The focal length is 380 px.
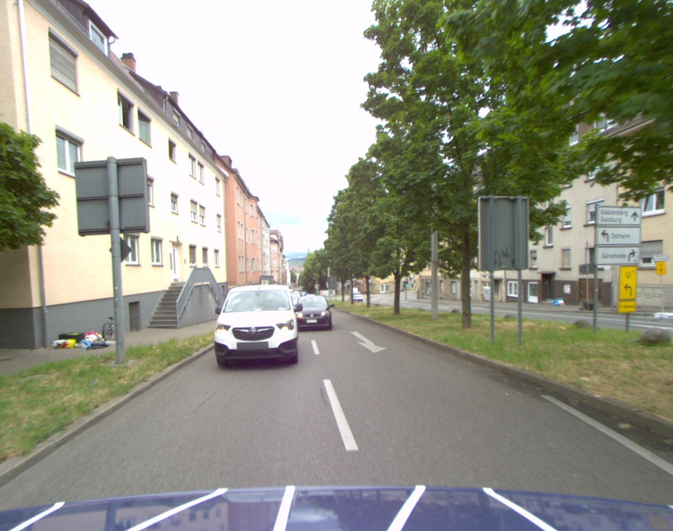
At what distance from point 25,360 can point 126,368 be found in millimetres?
3519

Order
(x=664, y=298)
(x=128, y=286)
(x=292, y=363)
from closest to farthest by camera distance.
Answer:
(x=292, y=363), (x=128, y=286), (x=664, y=298)

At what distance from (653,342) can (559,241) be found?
25159 millimetres

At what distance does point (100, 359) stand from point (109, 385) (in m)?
3.91

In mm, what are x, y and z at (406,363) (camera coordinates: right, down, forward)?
(1441, 2127, 8372)

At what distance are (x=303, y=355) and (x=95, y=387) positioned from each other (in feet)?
17.4

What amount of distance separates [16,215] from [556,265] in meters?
34.1

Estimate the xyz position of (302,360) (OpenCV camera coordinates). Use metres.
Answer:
(-0.89, 2.35, 9.33)

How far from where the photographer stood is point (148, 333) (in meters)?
15.3

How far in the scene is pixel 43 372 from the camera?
6.78 m

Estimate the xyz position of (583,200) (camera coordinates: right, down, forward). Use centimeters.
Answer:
(1677, -432, 2934)

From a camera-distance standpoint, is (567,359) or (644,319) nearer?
(567,359)

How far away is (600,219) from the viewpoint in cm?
1067

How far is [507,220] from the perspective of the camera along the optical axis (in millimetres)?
8974

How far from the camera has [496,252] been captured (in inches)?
349

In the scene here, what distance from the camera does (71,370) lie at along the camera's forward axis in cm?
710

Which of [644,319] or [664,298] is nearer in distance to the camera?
[644,319]

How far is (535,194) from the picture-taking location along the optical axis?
40.0ft

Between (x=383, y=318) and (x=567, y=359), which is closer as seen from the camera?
(x=567, y=359)

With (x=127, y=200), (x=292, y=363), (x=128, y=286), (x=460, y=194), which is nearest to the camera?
(x=127, y=200)

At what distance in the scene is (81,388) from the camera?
5773 millimetres

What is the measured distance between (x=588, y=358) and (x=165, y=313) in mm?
15828

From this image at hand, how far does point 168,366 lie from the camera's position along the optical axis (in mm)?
7780
